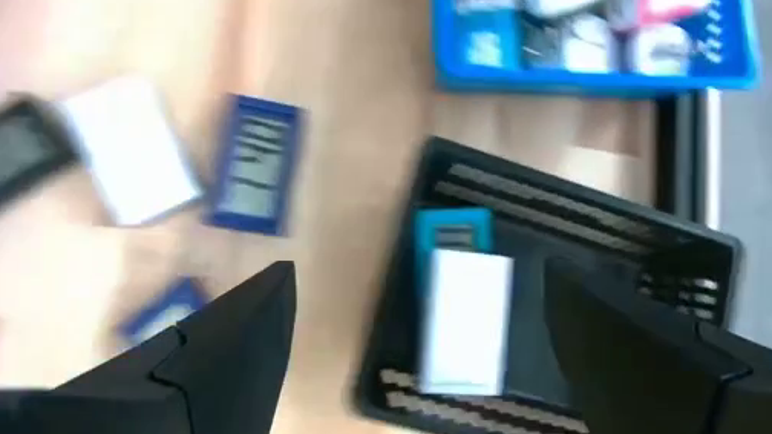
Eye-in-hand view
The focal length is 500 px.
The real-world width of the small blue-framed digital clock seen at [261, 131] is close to 3.4 centimeters.
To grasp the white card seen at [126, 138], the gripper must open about 3.8 centimeters.
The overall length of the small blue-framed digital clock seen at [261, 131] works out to 6.0 centimeters.
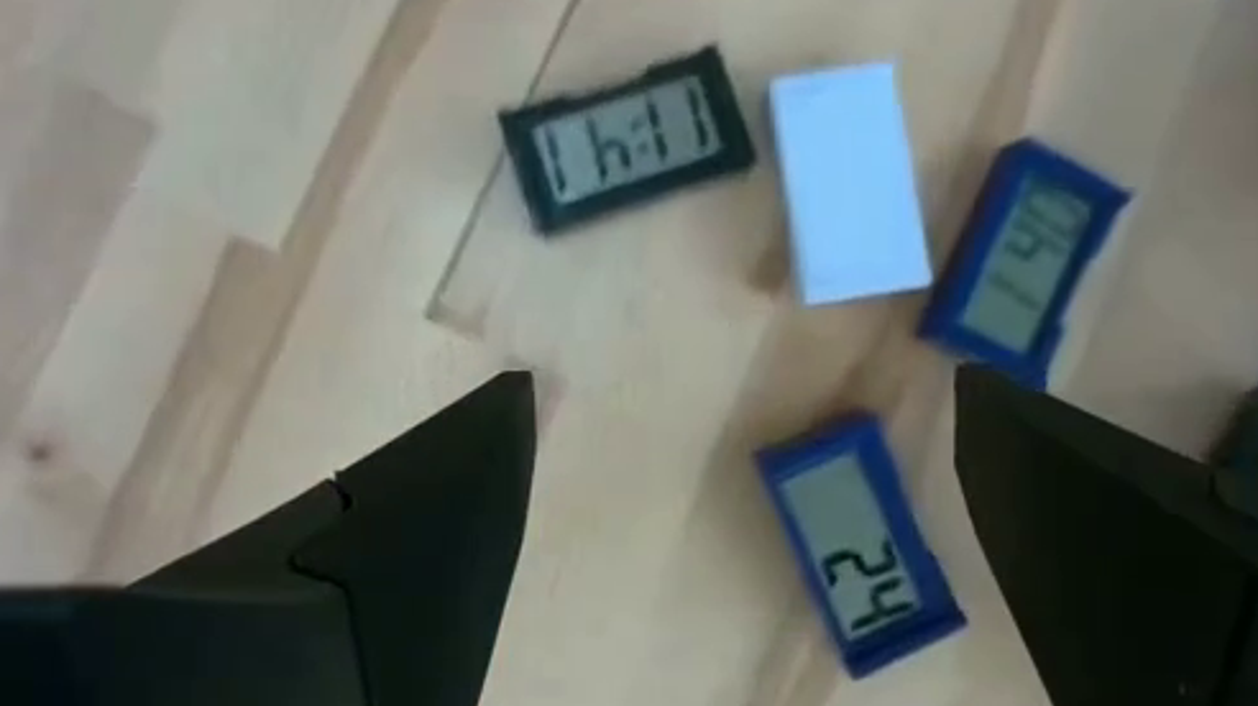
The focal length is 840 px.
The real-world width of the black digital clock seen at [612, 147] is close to 3.1 centimeters.
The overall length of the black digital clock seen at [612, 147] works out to 6.1 centimeters.
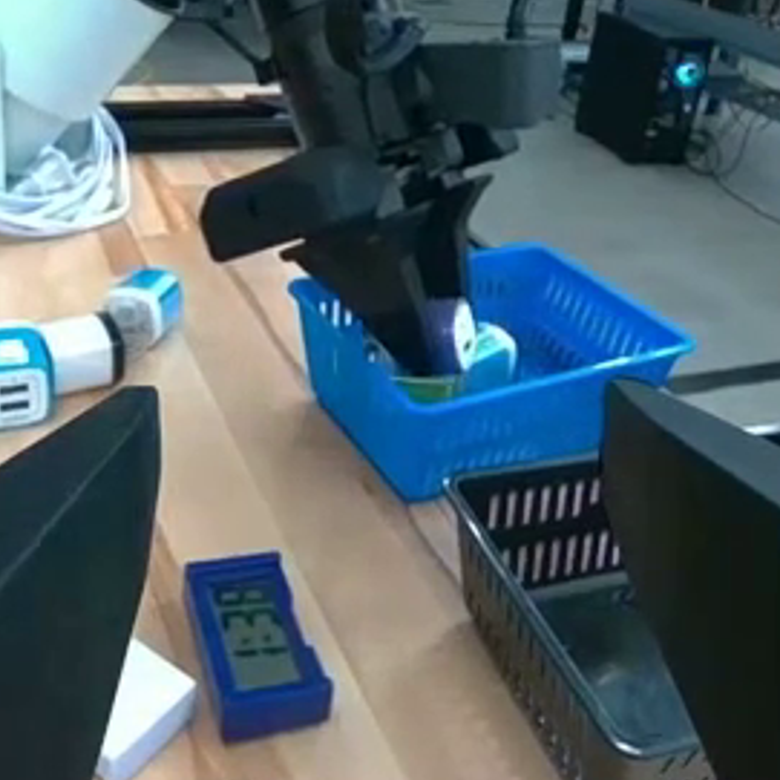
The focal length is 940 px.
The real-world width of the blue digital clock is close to 3.4 centimeters.
